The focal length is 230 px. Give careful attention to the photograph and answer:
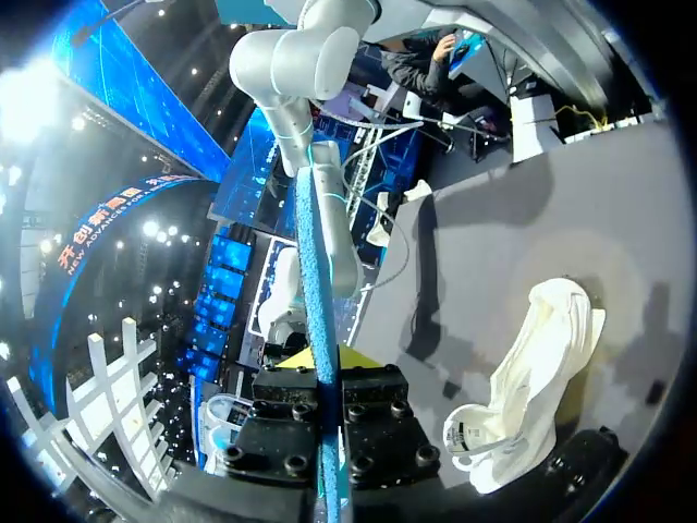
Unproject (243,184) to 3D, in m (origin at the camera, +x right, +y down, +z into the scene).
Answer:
(-1.013, -0.791, 2.161)

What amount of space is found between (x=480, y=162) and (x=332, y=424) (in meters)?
2.045

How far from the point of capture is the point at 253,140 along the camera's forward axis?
7.032 ft

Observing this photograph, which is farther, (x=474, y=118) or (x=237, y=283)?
(x=237, y=283)

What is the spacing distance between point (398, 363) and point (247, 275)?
250.82 inches

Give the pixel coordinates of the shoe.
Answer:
(528, 365)

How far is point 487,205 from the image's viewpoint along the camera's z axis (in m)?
0.415

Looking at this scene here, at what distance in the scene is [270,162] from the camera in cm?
221.4

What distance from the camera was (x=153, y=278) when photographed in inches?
167.72

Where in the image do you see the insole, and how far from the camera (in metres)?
(310, 251), 0.085 metres

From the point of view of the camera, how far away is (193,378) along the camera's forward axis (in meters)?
5.612

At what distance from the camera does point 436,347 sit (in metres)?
0.453

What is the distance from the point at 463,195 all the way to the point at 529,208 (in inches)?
9.23

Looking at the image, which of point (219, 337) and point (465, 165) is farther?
point (219, 337)

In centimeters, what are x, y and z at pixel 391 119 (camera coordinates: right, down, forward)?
(56.1, -156.4, 216.5)

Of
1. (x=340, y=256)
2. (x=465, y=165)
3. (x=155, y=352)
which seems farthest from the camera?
(x=155, y=352)

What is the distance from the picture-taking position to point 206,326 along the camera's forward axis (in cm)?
593.7

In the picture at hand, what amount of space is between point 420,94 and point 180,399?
928.1 centimetres

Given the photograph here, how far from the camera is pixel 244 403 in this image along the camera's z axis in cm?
477.3
